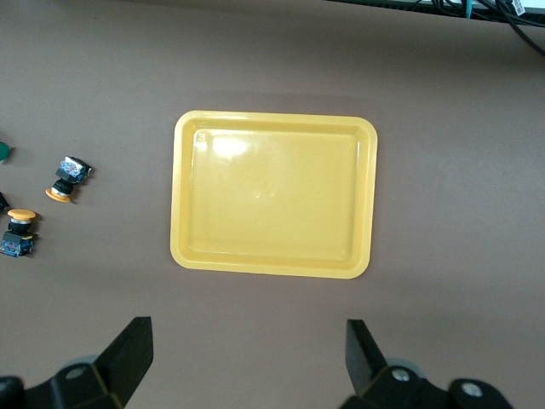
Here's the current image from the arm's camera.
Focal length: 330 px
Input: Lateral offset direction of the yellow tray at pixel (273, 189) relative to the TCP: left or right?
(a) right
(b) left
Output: a
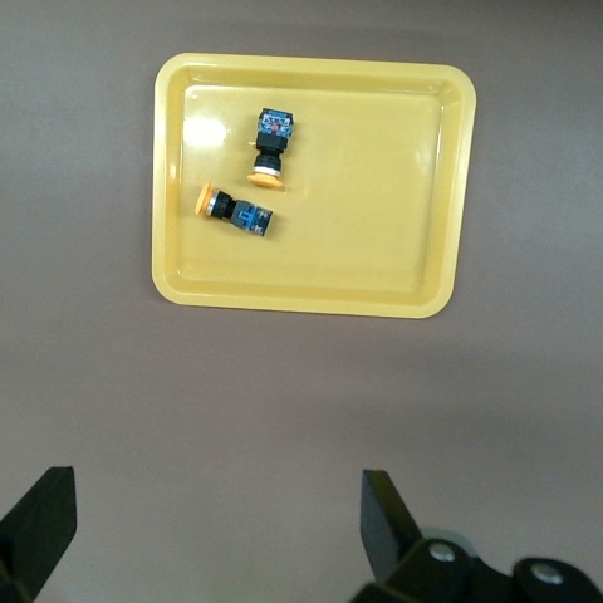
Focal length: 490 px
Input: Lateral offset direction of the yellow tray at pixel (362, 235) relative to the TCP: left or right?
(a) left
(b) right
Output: b
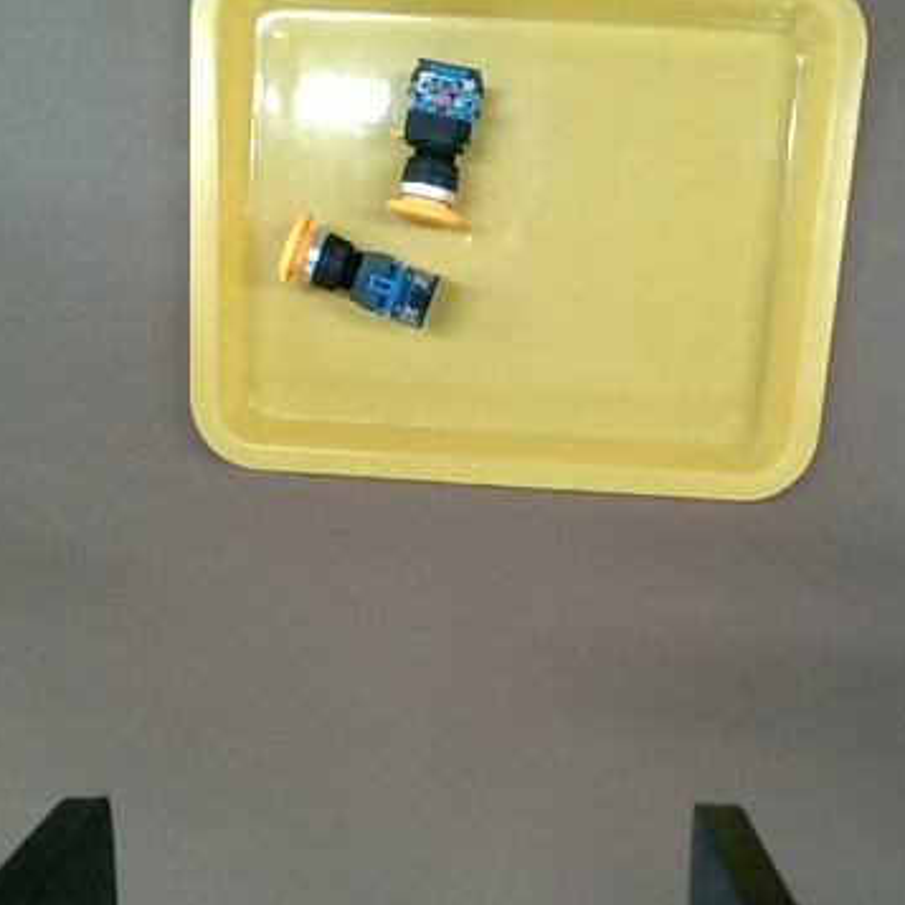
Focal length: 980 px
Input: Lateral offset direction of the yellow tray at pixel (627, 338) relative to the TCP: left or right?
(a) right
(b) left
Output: a
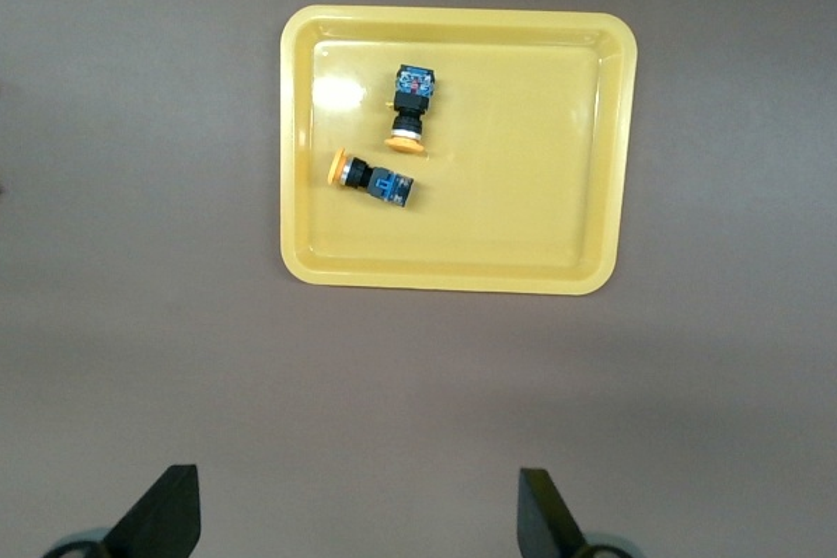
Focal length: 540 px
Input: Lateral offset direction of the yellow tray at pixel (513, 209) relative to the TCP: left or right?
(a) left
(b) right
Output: b
